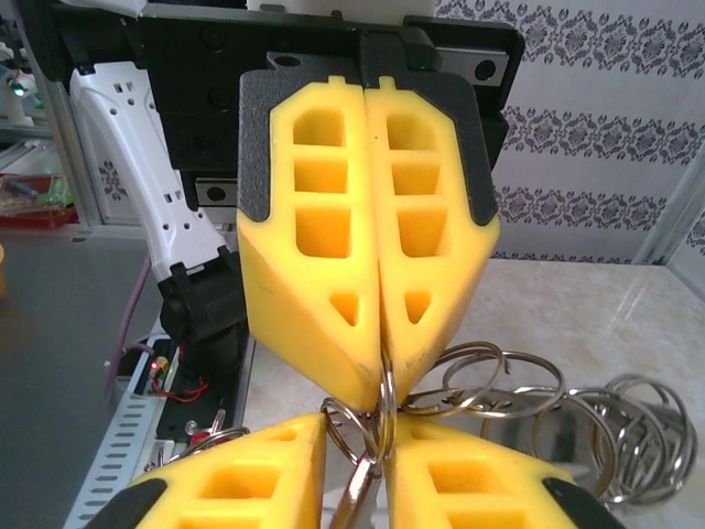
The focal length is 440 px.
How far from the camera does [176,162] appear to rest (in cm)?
12.7

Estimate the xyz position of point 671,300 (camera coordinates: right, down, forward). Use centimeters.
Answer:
(51.8, 5.1, 69.7)

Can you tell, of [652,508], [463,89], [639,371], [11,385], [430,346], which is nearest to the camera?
[430,346]

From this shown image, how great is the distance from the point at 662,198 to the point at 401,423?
0.901 meters

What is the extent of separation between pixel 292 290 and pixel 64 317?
586mm

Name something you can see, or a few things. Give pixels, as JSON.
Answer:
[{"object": "silver key", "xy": [357, 500]}, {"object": "thin grey keyring", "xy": [387, 410]}, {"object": "small ring", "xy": [350, 425]}]

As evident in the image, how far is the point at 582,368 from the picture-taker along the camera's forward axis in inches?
21.84

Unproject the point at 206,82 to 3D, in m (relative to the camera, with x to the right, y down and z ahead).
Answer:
(-0.037, -0.047, 0.109)

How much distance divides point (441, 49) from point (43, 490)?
465 millimetres

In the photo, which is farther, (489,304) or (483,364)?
(489,304)

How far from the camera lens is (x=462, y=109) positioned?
9.4 cm

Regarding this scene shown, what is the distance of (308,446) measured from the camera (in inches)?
2.91

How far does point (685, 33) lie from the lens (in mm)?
614

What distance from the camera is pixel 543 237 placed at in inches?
31.96

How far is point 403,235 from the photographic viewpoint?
86 mm

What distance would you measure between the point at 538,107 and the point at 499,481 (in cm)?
71.3

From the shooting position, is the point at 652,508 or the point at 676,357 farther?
the point at 676,357

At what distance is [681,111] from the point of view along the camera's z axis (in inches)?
26.81
